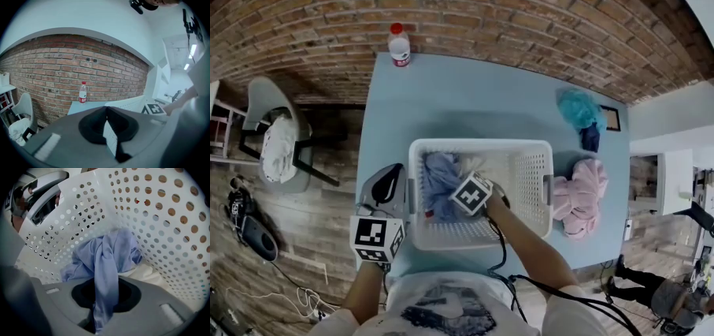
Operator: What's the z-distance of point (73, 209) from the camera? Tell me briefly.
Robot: Point (73, 209) is at a depth of 2.9 inches.
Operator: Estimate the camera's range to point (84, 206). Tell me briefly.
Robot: Point (84, 206) sits 3.1 inches from the camera.
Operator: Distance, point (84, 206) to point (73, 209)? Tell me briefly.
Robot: The 3D distance between point (84, 206) and point (73, 209) comes to 1.0 inches.
